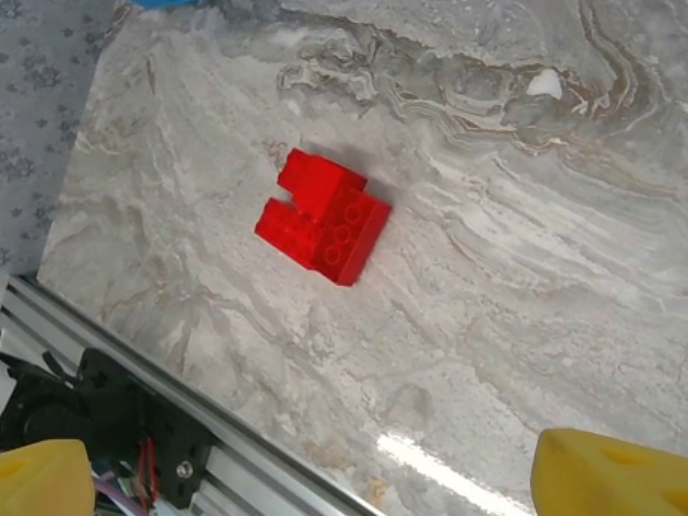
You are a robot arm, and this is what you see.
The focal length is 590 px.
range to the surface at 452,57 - 40.1 cm
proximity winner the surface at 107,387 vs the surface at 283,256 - the surface at 283,256
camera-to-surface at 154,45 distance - 60.1 cm
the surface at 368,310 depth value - 41.5 cm
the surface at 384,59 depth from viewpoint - 43.3 cm
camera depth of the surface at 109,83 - 64.2 cm
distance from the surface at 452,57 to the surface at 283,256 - 19.3 cm
